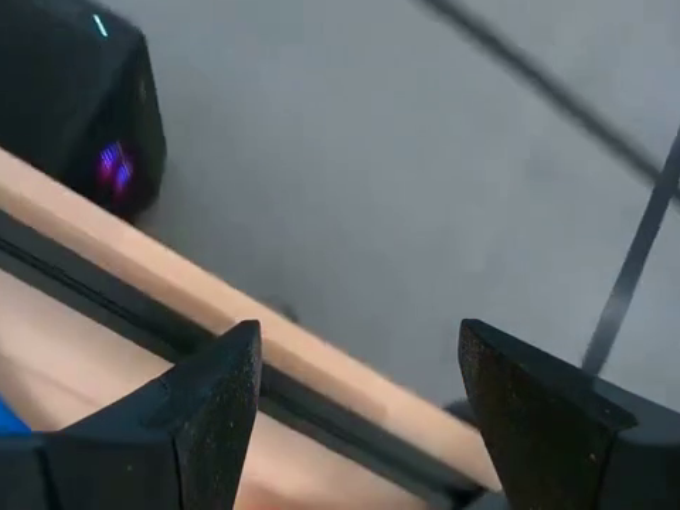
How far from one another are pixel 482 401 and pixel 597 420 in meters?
0.034

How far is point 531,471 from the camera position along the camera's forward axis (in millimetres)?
77

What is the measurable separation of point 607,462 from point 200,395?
5.6 centimetres

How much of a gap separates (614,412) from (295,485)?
0.207 meters

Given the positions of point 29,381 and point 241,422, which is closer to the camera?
point 241,422

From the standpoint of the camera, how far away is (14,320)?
0.201m

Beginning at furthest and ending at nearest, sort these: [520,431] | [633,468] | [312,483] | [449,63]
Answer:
[449,63] → [312,483] → [520,431] → [633,468]

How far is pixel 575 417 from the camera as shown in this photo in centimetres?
6.6

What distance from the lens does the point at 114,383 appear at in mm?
212

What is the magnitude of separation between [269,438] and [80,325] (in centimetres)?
10.8

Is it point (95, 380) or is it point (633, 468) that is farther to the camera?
point (95, 380)

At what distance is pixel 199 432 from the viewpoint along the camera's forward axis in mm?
65

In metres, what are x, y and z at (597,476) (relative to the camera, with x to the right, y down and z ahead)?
(0.034, 0.030, 0.062)

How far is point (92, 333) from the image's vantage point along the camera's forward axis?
21.1 centimetres

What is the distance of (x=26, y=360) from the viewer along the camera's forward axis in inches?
7.92

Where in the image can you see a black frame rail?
(115, 306)

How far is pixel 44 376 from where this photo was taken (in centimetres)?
20.3

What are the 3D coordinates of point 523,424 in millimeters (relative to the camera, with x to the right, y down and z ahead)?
(31, 29, 80)
